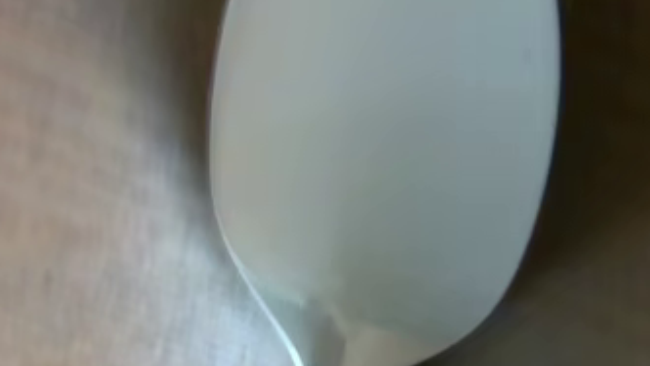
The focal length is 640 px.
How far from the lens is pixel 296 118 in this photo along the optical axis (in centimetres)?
7.3

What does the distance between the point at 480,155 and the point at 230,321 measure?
4.3 centimetres

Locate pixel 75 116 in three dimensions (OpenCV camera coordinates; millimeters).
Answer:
(-30, -8, 78)

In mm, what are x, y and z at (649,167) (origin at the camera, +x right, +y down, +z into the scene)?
(36, -2, 70)

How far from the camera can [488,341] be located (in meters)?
0.085

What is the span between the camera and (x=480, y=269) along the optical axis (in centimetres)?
7.8

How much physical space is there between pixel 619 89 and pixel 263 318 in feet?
0.176

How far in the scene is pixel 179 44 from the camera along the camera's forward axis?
0.234 feet

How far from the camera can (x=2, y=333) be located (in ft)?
0.322

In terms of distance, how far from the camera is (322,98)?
0.234 ft

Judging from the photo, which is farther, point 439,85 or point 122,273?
point 122,273

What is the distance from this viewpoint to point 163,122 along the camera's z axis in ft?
0.250

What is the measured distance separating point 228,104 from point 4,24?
0.026 m

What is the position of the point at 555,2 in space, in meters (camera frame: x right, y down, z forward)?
(0.022, -0.017, 0.062)

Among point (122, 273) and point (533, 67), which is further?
point (122, 273)

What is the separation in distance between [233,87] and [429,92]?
2.1 cm

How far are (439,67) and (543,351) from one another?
0.142 ft

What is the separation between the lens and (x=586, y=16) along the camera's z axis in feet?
0.209

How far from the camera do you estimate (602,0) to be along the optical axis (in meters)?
0.063

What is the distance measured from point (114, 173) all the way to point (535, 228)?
0.171 feet
